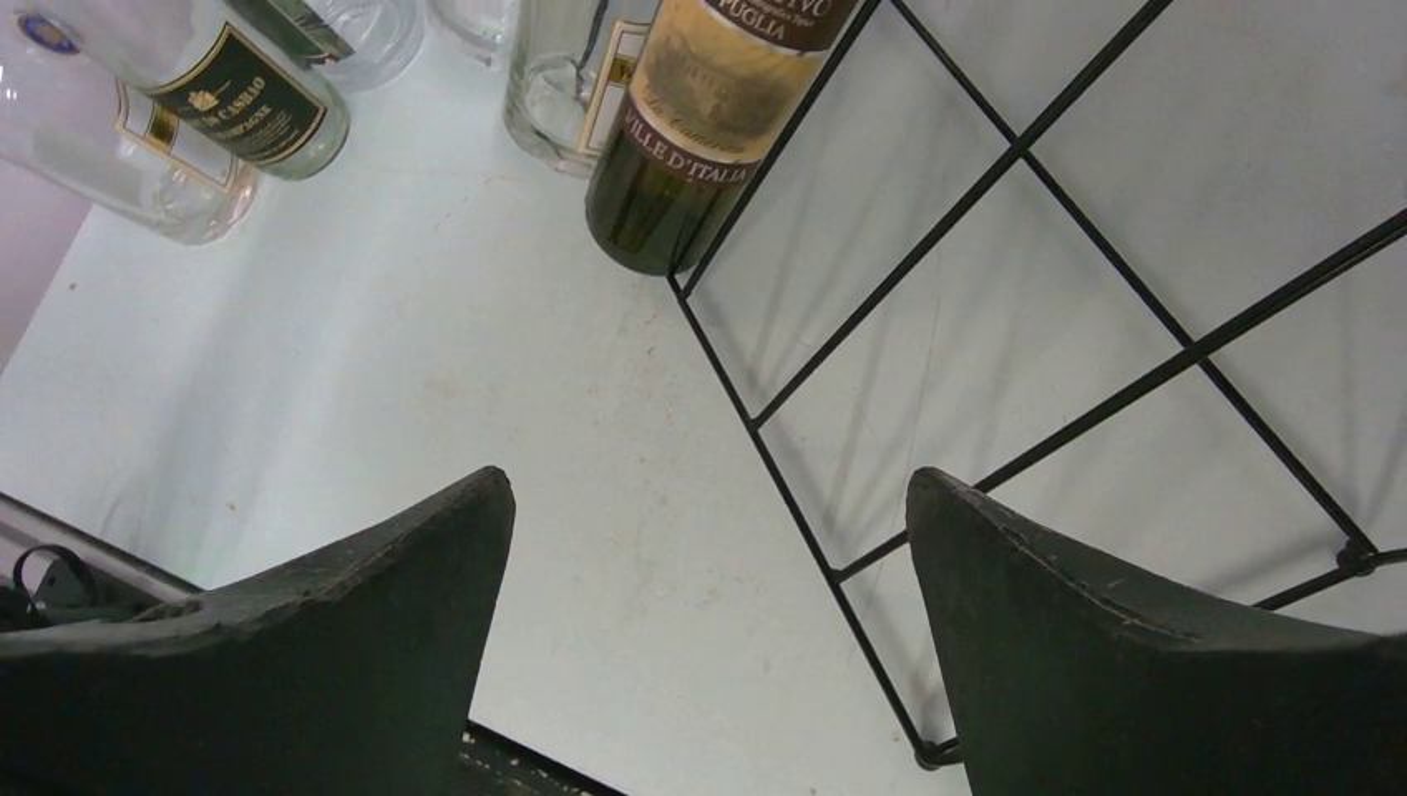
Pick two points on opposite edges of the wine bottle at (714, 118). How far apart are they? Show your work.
True size ≈ 6.7 cm
Edge pixels: (634, 71), (767, 149)
Size in the image = √((767 − 634)² + (149 − 71)²) = 154 px
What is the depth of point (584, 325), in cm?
42.2
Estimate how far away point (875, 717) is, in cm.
32.4
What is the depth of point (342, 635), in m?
0.08
